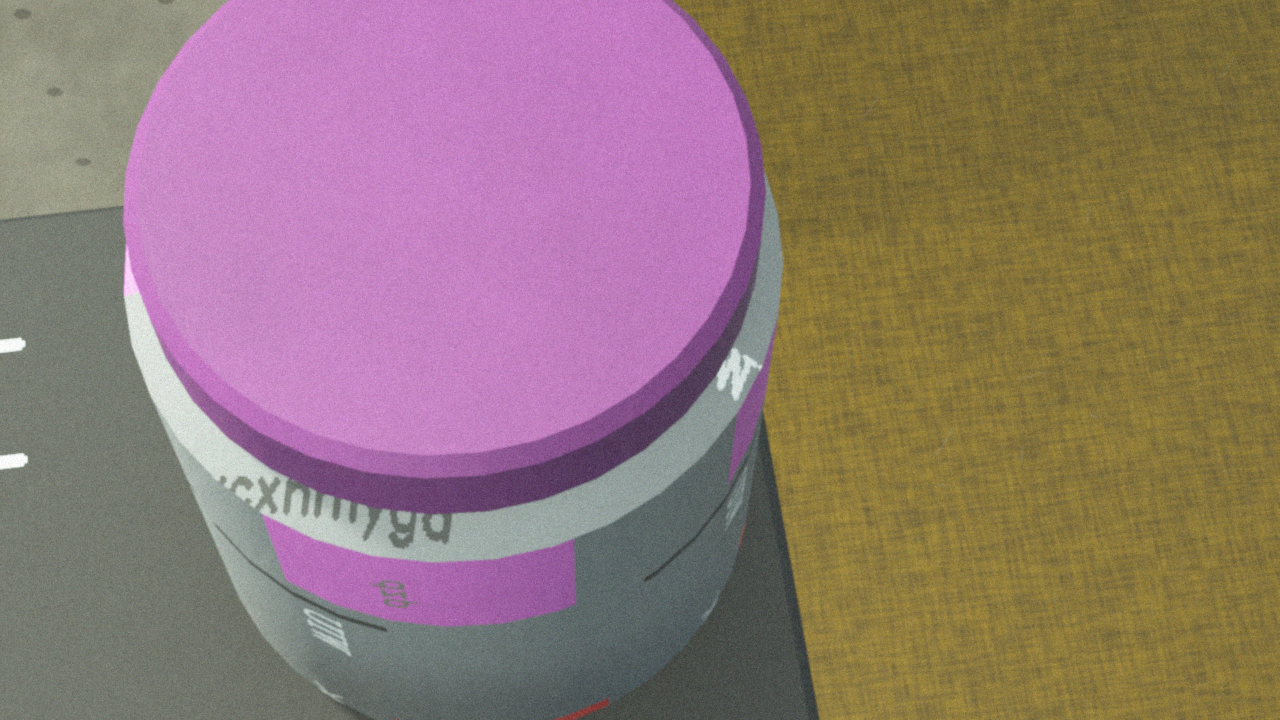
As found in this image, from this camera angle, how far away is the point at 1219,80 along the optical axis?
1.18 metres

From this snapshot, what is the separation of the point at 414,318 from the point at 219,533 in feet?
0.20

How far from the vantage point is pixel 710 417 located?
10.68 inches

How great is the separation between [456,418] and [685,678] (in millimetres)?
105

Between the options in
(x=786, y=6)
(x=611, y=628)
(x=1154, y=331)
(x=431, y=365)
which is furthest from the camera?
(x=786, y=6)

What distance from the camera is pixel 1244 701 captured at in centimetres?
102.5

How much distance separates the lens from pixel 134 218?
26.2 cm

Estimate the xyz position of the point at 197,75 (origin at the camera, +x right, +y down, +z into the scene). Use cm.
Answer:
(-5.5, -3.5, 27.1)

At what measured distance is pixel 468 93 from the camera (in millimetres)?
270

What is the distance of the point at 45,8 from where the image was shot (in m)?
0.86

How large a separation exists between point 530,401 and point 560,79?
44mm

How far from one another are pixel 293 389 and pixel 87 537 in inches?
4.45

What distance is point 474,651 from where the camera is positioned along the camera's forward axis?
0.29 metres

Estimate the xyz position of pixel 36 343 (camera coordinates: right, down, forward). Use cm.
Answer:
(-10.1, -0.3, 36.6)

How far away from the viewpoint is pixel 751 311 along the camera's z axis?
0.28 m

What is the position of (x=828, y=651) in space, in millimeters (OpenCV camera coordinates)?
(89, 137, 1033)

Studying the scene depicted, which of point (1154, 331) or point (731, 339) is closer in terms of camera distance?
point (731, 339)

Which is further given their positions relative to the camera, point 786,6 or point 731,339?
point 786,6

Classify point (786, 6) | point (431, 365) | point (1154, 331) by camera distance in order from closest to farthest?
point (431, 365), point (1154, 331), point (786, 6)

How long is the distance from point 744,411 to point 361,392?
0.174ft

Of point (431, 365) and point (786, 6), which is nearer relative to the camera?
point (431, 365)

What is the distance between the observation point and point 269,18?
27.5 cm

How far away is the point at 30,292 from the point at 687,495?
0.476 feet
